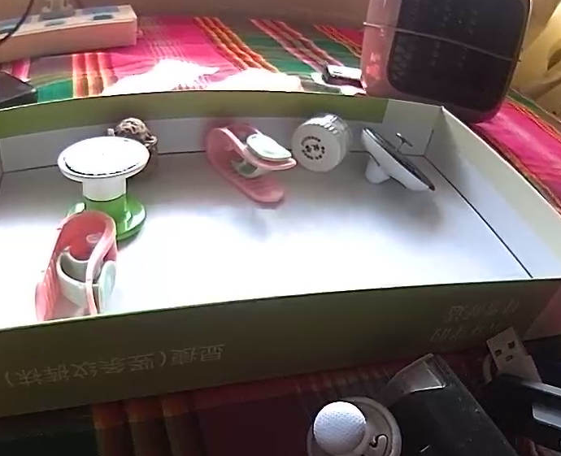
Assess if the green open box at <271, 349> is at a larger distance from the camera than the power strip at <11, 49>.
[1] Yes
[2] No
[2]
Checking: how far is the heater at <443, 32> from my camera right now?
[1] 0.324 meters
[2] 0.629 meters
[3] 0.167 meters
[1]
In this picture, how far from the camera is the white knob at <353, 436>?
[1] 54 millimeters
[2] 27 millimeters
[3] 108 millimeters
[3]
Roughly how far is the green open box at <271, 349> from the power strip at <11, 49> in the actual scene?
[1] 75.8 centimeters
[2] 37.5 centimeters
[2]
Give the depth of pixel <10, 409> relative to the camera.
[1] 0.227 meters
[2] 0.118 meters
[2]
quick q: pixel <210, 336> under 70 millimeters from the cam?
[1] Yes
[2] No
[2]
